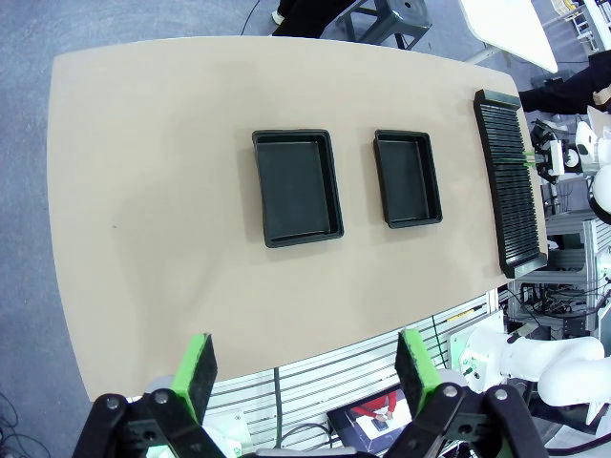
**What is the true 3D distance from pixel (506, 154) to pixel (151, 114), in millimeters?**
Looks like 825 mm.

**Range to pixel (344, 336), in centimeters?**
Approximately 60.9 cm.

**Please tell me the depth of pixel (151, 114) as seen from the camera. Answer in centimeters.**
Approximately 50.0 cm.

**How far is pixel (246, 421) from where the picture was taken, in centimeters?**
Roughly 66.2 cm.

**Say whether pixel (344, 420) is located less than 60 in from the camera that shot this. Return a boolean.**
true

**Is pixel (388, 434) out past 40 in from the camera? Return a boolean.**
false

